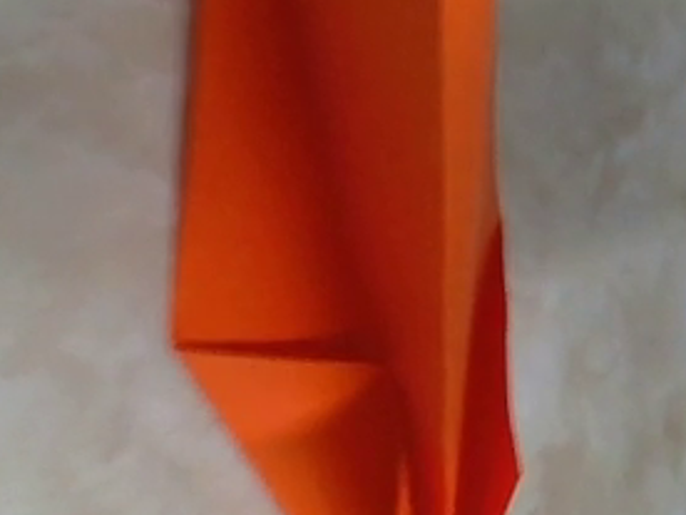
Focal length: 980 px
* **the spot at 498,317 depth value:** 262 mm
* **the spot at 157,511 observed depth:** 181 mm
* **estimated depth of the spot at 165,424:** 182 mm
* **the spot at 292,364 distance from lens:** 200 mm
